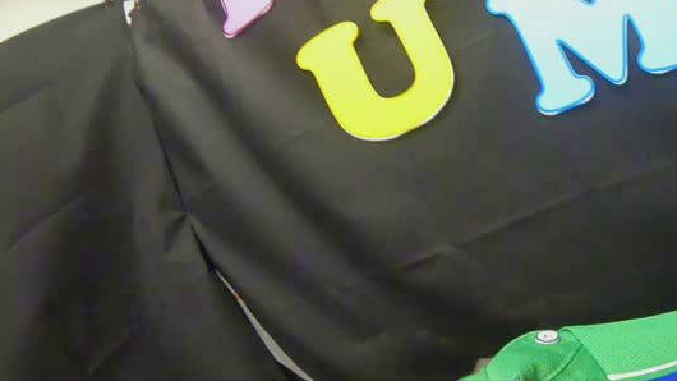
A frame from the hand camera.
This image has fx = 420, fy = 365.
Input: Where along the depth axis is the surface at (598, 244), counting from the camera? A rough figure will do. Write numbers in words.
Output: Sixty-seven centimetres
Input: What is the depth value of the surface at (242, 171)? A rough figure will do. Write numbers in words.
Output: One hundred one centimetres
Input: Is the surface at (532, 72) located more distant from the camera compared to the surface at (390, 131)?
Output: No
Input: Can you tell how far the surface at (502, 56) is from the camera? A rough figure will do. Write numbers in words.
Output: Seventy centimetres
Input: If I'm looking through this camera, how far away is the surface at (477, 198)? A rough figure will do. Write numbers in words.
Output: Seventy-eight centimetres
